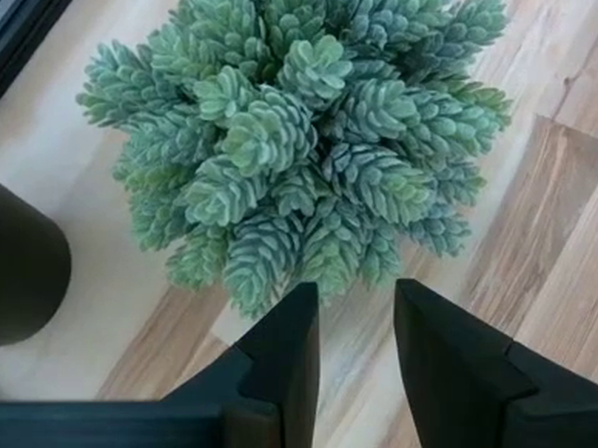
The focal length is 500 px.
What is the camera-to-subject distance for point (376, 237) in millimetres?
172

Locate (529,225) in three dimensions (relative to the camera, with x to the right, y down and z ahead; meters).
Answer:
(0.113, 0.001, 0.242)

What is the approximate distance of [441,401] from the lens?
0.078 metres

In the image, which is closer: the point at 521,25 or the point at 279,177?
the point at 279,177

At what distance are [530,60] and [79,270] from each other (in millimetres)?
282

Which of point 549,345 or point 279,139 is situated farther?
point 549,345

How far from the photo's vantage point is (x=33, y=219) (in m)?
0.275

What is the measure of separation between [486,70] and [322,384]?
0.187m

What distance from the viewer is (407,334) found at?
9.4 centimetres

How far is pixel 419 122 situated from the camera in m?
0.156

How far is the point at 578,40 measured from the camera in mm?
259

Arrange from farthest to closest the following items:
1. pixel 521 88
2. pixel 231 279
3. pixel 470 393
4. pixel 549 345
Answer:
pixel 521 88
pixel 549 345
pixel 231 279
pixel 470 393

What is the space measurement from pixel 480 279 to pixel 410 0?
14.2 cm

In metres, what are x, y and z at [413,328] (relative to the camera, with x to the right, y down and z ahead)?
(0.021, 0.019, 0.090)

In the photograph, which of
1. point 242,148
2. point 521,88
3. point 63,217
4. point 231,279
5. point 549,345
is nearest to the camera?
point 242,148

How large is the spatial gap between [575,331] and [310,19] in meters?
0.181

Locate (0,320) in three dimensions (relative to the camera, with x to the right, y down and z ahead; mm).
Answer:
(-149, 48, 251)

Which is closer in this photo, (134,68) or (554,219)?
(134,68)

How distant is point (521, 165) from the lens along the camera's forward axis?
250mm

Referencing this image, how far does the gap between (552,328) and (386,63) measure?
0.149 metres

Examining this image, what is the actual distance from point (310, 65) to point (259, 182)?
3.6cm

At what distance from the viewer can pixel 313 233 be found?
16.2cm

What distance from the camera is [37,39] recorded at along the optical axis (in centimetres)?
35.0
